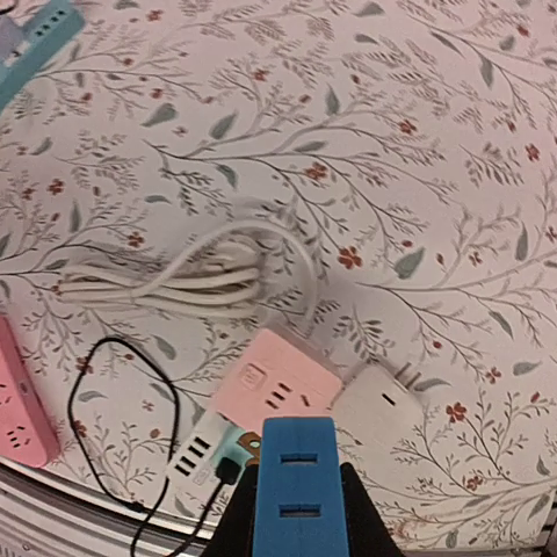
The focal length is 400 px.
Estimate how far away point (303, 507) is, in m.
0.067
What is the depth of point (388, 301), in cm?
31.4
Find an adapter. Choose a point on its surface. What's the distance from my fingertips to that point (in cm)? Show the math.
Where the fingertips would meet: at (298, 480), depth ≈ 9.3 cm
Adapter: at (277, 380), depth ≈ 22.3 cm
Ahead = object depth - fingertip depth = 22.3 - 9.3 = 13.0 cm
Right of the fingertips ≈ -1.1 cm
Down from the fingertips ≈ 0.7 cm
Distance = sqrt(ahead^2 + right^2 + down^2) = sqrt(13.0^2 + (-1.1)^2 + 0.7^2) = 13.1 cm
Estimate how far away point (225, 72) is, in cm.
32.4
